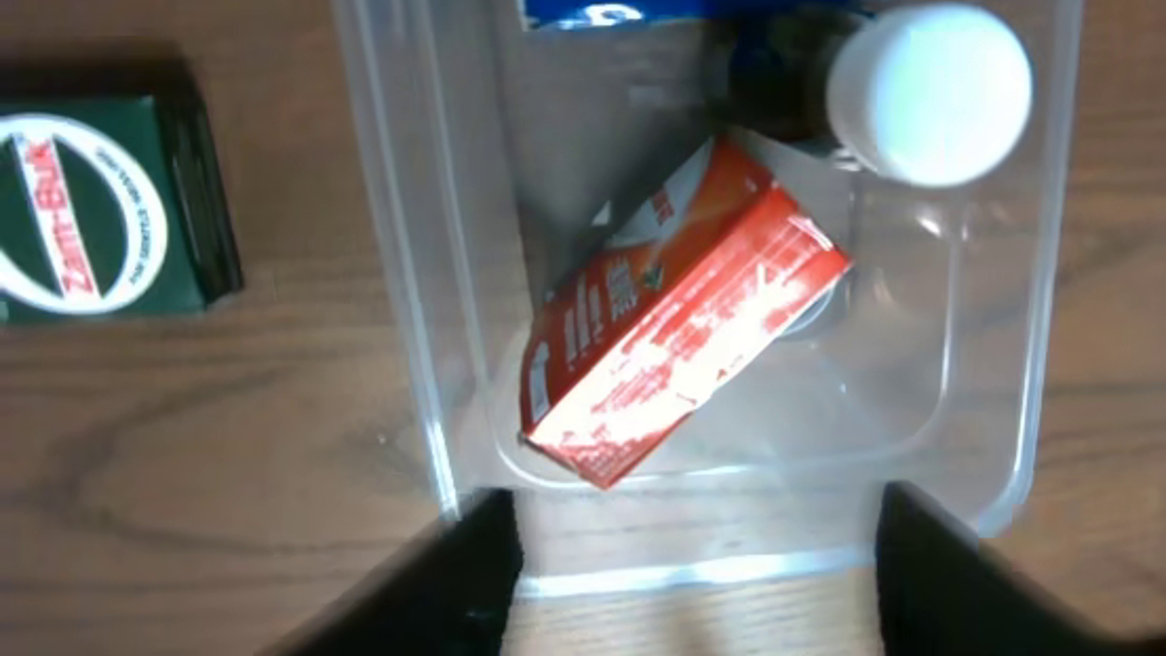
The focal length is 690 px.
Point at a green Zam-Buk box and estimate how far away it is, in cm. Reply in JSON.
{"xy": [106, 211], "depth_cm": 18.7}
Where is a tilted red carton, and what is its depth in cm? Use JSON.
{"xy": [675, 330], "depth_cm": 15.6}
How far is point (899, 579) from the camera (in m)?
0.086
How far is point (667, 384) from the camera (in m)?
0.160
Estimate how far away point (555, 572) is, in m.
0.266
